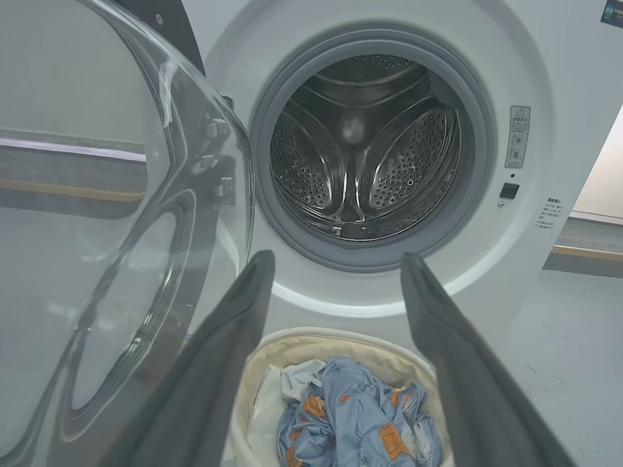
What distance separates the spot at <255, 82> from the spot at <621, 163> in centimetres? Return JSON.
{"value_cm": 176.6}
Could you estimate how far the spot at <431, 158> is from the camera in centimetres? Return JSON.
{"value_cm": 76.0}
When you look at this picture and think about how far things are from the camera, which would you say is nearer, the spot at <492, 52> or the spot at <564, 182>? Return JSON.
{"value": "spot at <492, 52>"}
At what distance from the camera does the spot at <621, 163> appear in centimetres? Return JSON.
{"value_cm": 131.5}
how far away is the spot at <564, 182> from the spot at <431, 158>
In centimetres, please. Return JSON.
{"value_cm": 37.6}
